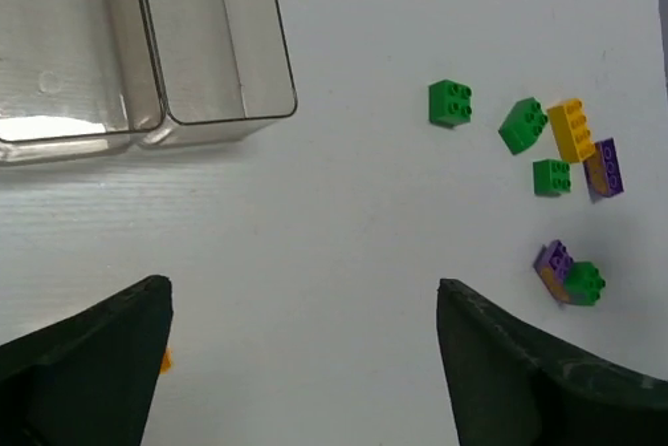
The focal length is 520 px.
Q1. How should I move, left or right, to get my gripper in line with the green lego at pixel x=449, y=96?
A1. Right

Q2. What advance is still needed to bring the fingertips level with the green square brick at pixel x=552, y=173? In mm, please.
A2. Around 291 mm

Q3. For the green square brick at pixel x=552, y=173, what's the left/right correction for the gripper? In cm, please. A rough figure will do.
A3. 23 cm right

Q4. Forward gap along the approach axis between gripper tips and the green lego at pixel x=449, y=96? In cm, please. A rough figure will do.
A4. Around 28 cm

